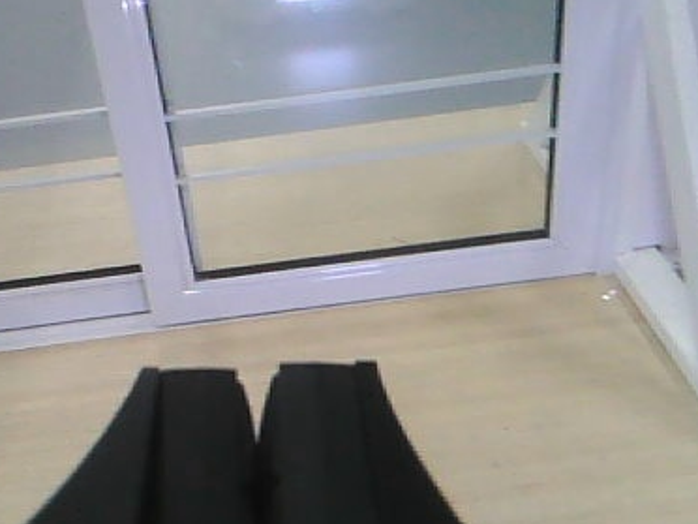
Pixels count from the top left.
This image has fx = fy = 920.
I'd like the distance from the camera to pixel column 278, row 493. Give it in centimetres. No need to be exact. 10cm
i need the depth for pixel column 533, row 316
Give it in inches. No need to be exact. 56in
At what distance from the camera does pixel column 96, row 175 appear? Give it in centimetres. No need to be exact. 130cm
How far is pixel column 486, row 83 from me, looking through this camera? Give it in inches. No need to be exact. 51in
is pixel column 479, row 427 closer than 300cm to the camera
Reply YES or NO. YES
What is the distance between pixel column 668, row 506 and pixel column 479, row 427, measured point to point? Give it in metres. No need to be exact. 0.24m
